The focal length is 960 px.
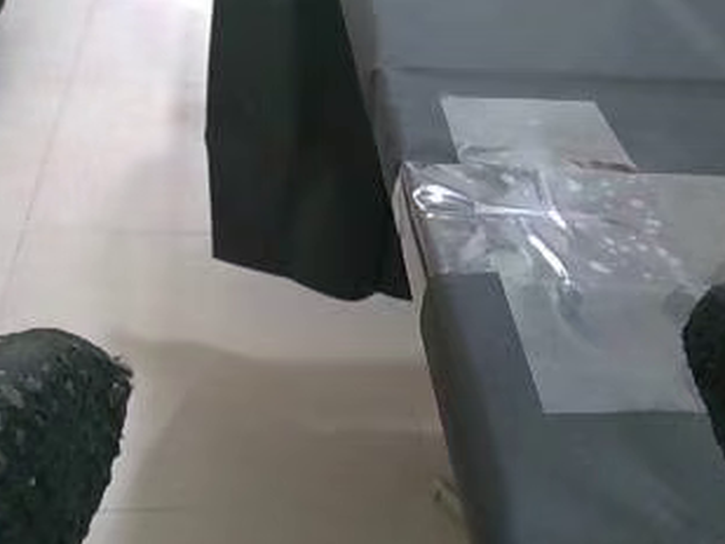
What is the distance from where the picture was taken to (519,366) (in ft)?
0.696

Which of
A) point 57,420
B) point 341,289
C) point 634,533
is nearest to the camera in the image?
point 57,420

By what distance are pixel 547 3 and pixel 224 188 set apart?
0.626m

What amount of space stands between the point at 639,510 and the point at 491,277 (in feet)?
0.249

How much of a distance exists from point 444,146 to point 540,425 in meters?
0.122

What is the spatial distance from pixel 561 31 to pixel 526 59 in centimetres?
3.5

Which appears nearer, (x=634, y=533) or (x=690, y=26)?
(x=634, y=533)

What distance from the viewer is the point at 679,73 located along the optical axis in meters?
0.355

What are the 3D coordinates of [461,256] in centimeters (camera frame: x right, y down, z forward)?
(2.6, -0.4, 24.6)

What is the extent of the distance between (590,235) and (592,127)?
69mm

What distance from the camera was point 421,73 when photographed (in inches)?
13.37

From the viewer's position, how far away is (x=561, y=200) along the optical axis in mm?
272

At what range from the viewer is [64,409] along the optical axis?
0.088m

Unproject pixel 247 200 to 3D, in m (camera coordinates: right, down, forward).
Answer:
(-0.115, -0.072, 0.977)

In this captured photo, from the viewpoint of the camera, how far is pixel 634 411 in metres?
0.202

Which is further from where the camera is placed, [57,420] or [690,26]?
[690,26]

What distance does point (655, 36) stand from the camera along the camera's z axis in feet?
1.261

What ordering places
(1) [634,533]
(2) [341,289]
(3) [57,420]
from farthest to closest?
(2) [341,289]
(1) [634,533]
(3) [57,420]

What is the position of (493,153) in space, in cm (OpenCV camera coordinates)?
(4.0, -3.6, 29.3)

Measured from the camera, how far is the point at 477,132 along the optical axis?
0.306m

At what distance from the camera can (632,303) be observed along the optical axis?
0.762 feet

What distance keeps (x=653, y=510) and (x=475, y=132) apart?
155mm

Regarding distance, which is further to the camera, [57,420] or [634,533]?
[634,533]
